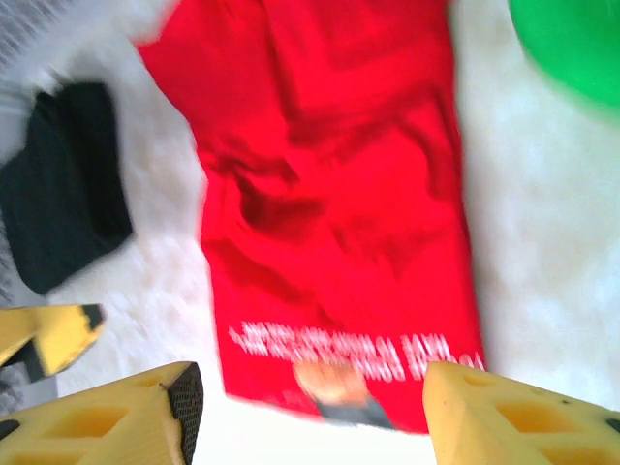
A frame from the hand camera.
* **point column 280, row 363 depth:** 29.6 centimetres
* **point column 140, row 403 depth:** 7.0 centimetres
* **point column 13, row 123 depth:** 69.0 centimetres
